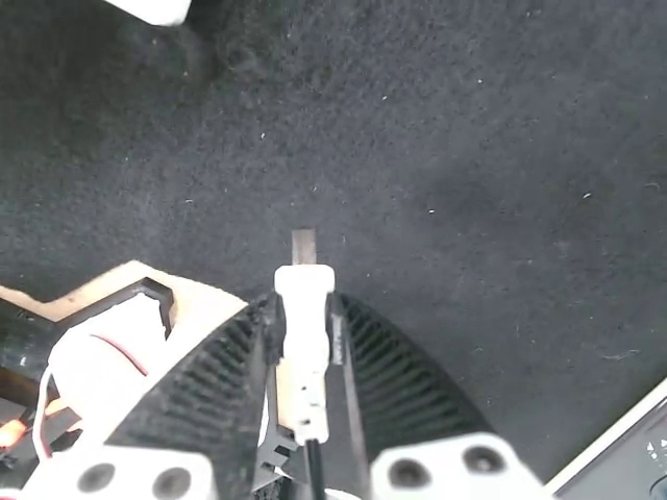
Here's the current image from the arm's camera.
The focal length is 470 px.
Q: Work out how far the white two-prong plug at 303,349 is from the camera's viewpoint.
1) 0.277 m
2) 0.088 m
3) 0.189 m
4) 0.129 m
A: 4
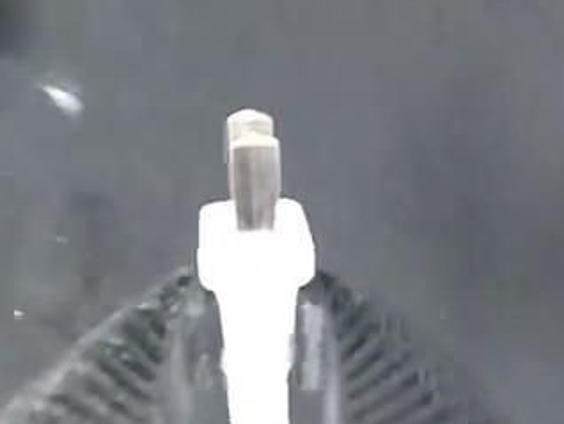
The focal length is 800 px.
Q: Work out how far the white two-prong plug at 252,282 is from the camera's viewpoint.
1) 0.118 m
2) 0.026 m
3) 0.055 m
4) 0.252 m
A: 1
